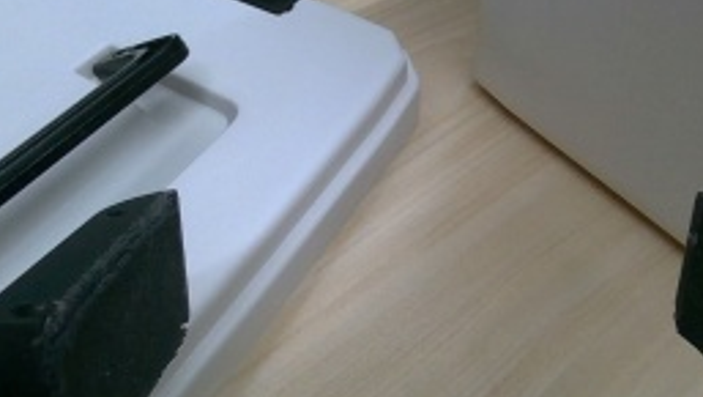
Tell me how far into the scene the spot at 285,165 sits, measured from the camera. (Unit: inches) 6.9 in
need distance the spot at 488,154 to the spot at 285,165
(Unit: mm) 79 mm
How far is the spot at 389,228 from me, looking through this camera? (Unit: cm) 19.5 cm
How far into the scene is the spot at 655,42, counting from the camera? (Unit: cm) 15.5 cm
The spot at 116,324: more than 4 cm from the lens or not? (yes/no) yes
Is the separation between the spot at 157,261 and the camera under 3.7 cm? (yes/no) no
